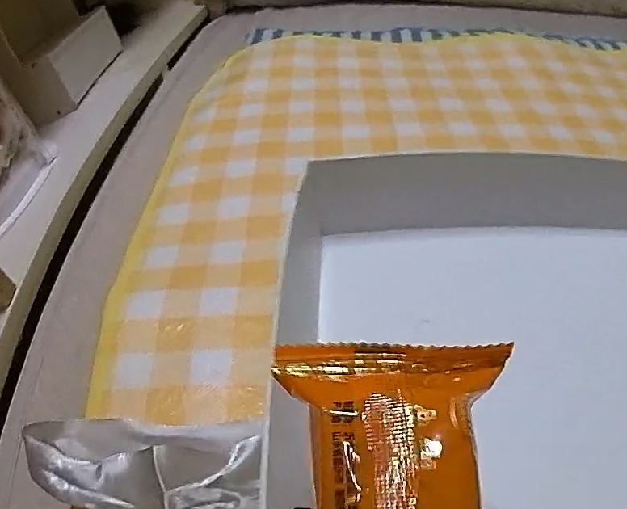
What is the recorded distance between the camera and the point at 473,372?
109 mm

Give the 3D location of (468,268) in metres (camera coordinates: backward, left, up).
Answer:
(-0.255, -0.077, -0.006)

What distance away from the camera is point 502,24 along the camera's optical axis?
64.8cm

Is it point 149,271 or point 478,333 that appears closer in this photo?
point 478,333

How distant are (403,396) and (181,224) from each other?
0.258m

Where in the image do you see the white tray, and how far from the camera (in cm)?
(523, 191), 25.5 cm

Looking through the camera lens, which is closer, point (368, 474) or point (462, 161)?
point (368, 474)

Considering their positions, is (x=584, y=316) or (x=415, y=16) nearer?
(x=584, y=316)

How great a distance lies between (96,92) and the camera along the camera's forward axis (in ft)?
2.048

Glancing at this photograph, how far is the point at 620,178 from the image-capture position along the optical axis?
0.774ft

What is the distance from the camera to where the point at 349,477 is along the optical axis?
9.9 cm

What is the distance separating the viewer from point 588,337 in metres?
0.212

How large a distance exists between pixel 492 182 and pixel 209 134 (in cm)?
22.7

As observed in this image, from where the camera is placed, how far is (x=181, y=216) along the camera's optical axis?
34.3 centimetres

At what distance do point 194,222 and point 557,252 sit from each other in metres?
0.220

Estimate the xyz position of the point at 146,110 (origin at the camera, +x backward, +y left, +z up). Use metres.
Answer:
(-0.577, 0.197, 0.178)

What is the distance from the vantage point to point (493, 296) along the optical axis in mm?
239

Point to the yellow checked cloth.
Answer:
(475,94)

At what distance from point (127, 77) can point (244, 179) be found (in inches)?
15.43
